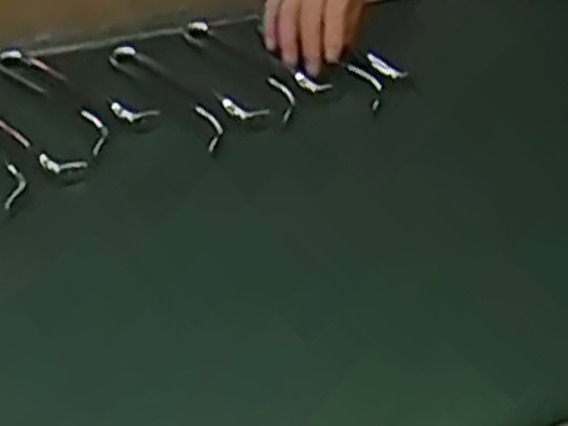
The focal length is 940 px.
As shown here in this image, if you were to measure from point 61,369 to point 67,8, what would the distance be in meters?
0.40

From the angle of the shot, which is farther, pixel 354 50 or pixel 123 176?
pixel 354 50

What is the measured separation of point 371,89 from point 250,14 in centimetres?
15.7

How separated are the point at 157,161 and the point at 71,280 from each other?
4.68 inches

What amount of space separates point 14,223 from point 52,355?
0.340ft

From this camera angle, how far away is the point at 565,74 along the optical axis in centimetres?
107.5

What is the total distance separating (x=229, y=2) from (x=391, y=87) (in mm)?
195

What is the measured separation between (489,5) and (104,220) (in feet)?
1.77

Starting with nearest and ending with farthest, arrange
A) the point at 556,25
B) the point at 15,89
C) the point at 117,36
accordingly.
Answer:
the point at 15,89
the point at 117,36
the point at 556,25

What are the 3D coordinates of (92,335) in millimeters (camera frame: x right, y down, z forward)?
(-144, 92, 702)

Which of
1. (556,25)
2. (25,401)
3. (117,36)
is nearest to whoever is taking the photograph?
(25,401)

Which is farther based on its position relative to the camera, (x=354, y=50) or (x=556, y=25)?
(x=556, y=25)

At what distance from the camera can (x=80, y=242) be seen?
2.312 ft

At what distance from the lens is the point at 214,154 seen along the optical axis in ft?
2.49

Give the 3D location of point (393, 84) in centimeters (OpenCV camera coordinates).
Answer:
(9.9, -11.7, 86.3)

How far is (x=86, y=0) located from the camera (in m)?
0.95

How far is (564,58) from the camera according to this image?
1.06m

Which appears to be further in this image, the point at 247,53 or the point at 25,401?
the point at 247,53

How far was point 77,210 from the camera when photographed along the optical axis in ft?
2.33

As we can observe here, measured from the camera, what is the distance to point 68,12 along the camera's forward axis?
935 millimetres

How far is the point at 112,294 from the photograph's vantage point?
2.312ft

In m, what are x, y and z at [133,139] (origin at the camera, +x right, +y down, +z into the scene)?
(-0.122, -0.060, 0.763)

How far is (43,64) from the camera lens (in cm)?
83.2
